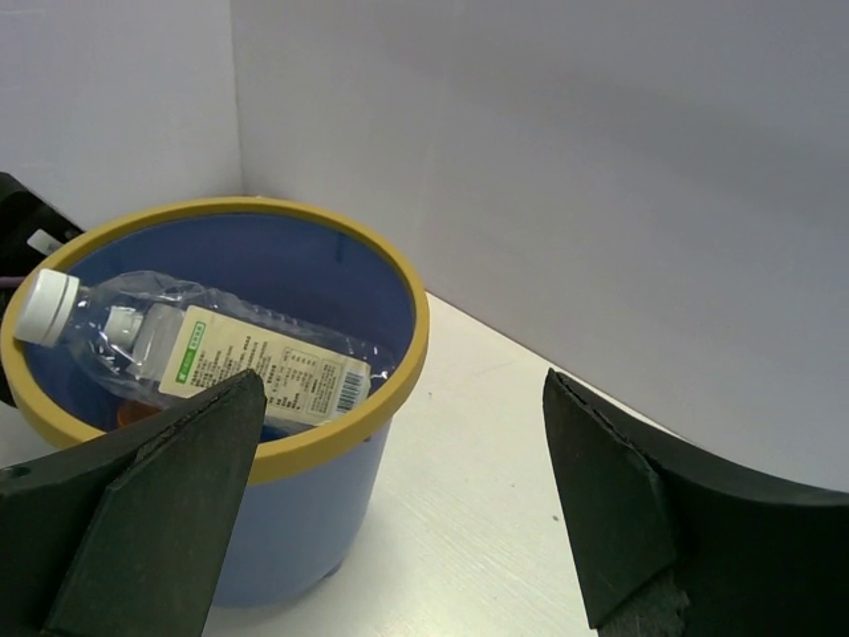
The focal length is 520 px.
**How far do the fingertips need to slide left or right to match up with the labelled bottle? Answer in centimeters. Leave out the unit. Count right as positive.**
-14.7

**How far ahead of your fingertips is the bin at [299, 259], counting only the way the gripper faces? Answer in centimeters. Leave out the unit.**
24.3

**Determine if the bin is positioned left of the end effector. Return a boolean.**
True

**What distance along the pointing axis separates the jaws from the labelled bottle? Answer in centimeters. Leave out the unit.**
9.8

